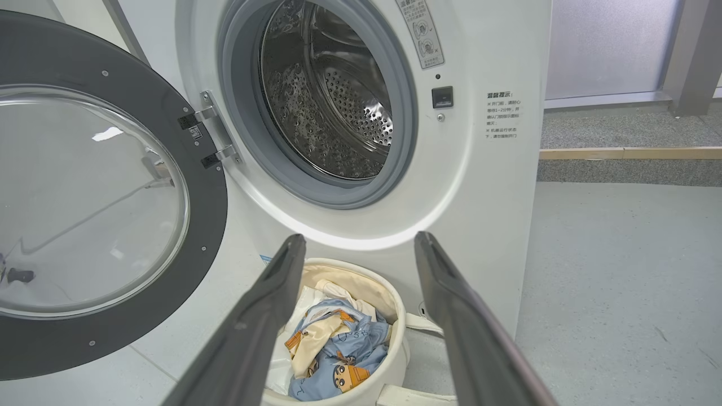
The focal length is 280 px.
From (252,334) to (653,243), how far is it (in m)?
0.895

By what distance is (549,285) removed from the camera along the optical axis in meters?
0.595

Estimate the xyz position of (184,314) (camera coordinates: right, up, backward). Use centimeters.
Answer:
(-49.7, -31.9, -77.6)

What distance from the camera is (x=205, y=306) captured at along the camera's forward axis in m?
0.789

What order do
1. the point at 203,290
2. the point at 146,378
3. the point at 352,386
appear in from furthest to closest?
the point at 203,290 → the point at 146,378 → the point at 352,386

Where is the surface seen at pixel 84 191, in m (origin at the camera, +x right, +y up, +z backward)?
(-0.391, 0.015, -0.382)

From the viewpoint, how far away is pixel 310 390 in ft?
1.166

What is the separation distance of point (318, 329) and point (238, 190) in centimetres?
33.5

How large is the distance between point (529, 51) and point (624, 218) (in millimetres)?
733

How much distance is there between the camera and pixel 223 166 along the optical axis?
55.1 centimetres

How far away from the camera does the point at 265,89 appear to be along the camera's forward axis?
1.669 feet

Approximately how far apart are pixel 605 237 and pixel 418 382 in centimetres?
57.6

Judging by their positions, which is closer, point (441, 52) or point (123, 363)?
point (441, 52)

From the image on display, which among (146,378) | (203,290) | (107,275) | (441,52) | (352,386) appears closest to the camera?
(441,52)

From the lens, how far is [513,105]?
261 mm

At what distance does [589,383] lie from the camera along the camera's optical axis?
429 mm

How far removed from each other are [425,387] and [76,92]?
0.682m

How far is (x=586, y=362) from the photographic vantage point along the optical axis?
17.93 inches

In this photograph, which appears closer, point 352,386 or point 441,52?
point 441,52

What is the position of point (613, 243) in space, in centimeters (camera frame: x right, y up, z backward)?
(60.6, -10.0, -64.3)

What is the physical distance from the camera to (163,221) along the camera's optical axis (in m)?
0.447

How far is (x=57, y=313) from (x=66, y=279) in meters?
0.048

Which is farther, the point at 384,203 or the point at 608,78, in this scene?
the point at 608,78
